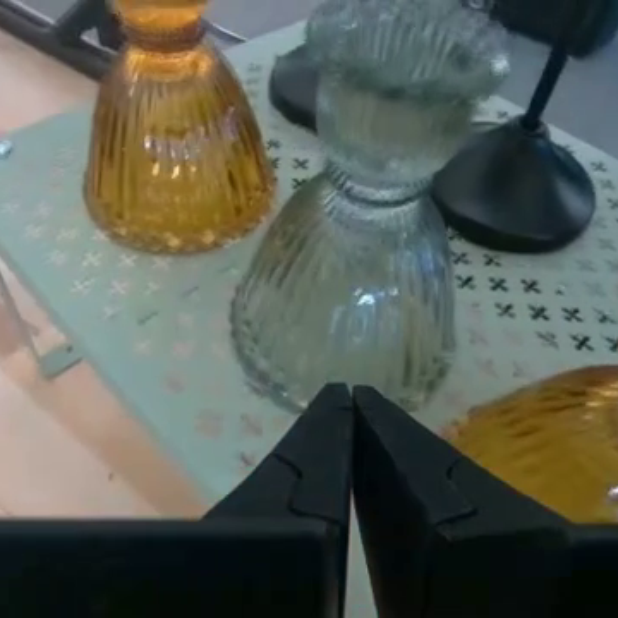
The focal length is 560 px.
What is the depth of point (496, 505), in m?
0.061
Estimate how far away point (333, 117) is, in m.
0.109
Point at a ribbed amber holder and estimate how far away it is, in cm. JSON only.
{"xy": [181, 174], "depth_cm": 18.1}
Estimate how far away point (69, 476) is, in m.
0.277
